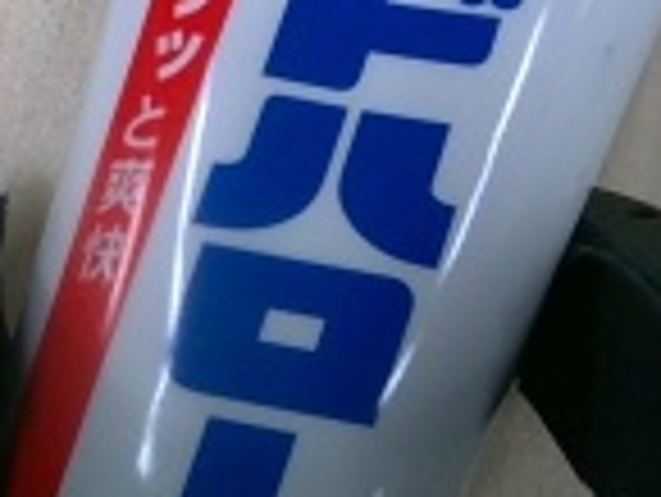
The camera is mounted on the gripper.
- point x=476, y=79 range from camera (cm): 7.5
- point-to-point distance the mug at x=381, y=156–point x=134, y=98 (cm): Mug not visible
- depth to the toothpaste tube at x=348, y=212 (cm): 7.4
